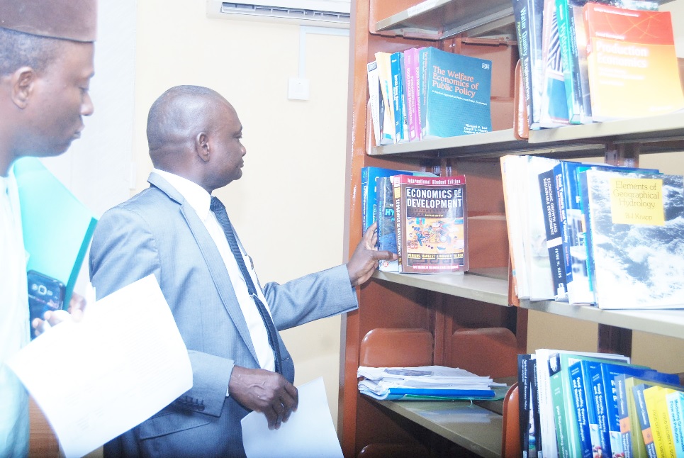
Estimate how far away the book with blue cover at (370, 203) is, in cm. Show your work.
Endpoints: (361, 233), (436, 175)
True span ≈ 28.9 cm
Span in pixels = √((436 - 361)² + (233 - 175)²) = 95 px
Focal length ≈ 630 px
Depth = focal length × true span / span in pixels = 630 × 28.9 / 95 = 191.7 cm
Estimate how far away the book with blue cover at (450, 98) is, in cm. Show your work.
Endpoints: (432, 47), (432, 138)
True span ≈ 25.3 cm
Span in pixels = 138 - 47 = 91 px
Depth = focal length × true span / span in pixels = 630 × 25.3 / 91 = 175.2 cm
